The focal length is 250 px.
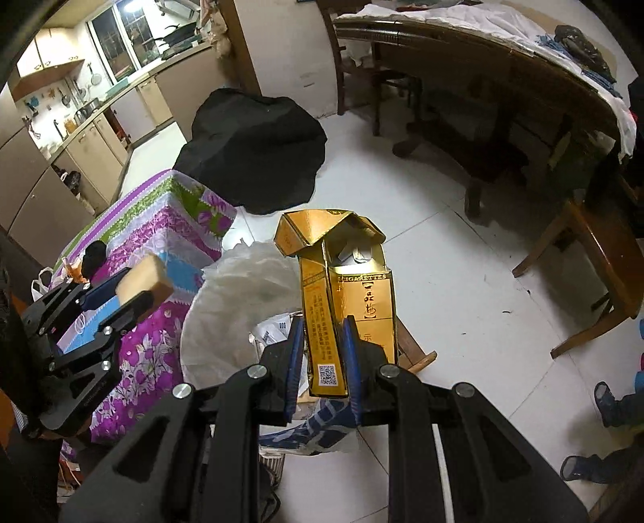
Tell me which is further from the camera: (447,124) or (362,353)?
(447,124)

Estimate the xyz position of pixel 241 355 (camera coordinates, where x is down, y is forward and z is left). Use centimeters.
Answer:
(15.9, 39.7, 14.6)

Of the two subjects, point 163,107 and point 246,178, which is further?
point 163,107

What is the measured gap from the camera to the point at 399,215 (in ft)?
3.154

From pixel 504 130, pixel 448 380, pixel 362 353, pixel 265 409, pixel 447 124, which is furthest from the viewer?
pixel 447 124

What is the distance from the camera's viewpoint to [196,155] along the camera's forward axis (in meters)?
1.052

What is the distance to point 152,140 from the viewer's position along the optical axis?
2.146 metres

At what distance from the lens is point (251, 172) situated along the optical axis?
1.054m

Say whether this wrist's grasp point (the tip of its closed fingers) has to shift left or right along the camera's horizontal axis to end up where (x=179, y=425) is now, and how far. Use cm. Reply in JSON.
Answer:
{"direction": "left", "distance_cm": 4.2}

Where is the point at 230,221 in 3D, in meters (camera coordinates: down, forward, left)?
(-0.123, 0.652, 0.266)

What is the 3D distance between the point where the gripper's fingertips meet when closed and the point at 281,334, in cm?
26.8

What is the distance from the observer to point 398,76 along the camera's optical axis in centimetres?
104.5

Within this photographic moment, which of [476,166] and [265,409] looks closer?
[265,409]

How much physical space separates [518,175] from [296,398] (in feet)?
4.893

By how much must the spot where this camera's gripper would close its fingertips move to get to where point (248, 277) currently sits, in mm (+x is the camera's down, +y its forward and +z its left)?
(-19, 213, 110)

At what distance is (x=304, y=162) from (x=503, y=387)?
1.276m

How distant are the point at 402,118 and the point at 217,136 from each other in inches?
46.08

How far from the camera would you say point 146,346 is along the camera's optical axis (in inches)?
10.16

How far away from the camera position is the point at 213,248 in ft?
2.044

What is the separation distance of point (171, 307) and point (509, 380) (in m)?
0.912

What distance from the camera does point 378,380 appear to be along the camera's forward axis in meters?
0.076

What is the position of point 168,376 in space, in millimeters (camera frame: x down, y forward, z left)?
(136, 236, 191)

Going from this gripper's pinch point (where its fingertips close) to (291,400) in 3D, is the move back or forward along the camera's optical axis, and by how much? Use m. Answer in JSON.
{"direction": "back", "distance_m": 0.055}

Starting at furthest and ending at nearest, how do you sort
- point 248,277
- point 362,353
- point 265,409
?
point 248,277, point 362,353, point 265,409

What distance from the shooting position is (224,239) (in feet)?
3.369

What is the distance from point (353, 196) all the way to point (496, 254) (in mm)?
656

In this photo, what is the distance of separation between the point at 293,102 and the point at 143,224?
1.089m
